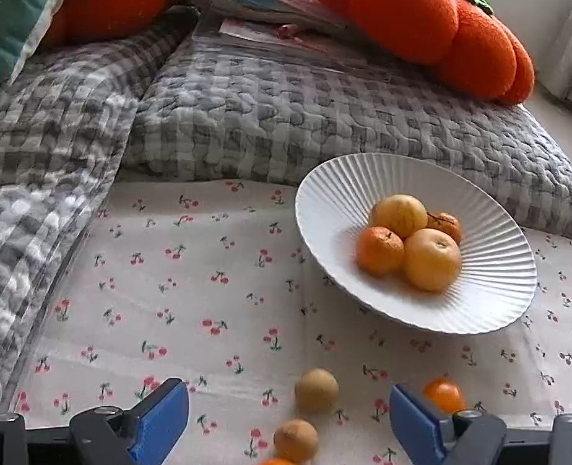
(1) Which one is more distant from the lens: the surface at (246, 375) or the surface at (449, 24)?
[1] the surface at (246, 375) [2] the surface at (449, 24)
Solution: [2]
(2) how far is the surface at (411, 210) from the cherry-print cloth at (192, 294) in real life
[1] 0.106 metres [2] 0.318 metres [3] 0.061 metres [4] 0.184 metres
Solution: [4]
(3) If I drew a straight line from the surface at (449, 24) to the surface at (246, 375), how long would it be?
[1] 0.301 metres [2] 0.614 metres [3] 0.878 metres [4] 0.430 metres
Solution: [4]
